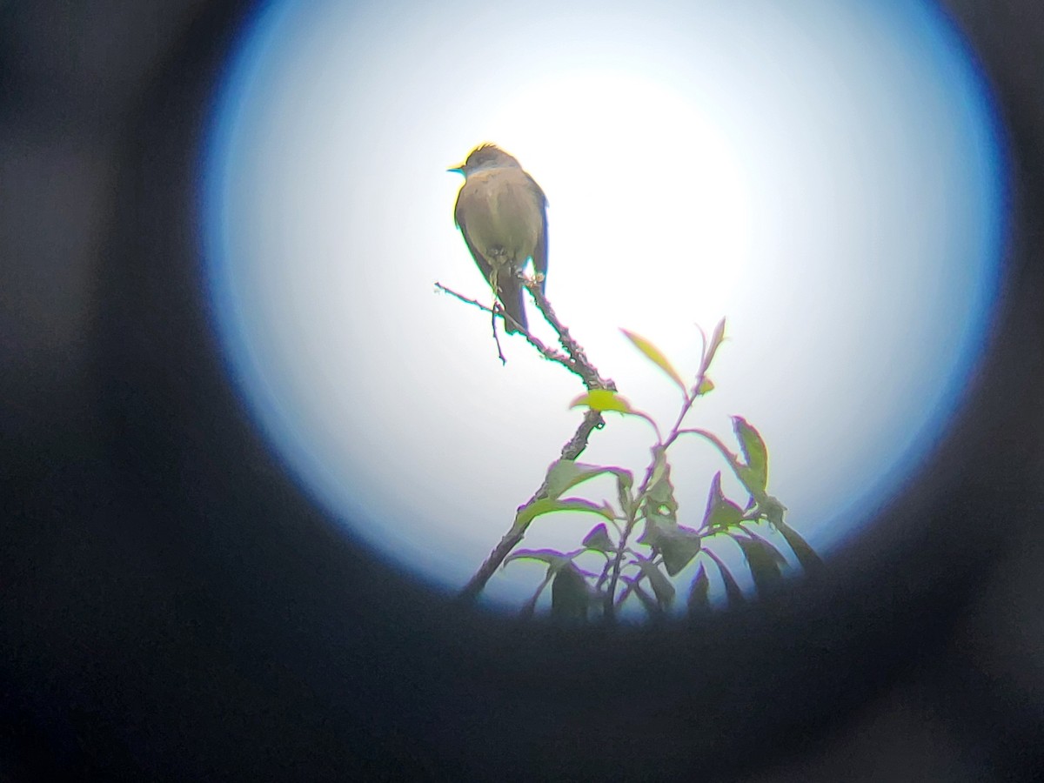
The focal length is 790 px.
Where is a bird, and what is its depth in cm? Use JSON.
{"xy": [503, 224], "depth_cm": 57.3}
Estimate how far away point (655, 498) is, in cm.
32.3
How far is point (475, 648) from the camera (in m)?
0.403
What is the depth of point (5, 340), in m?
0.389
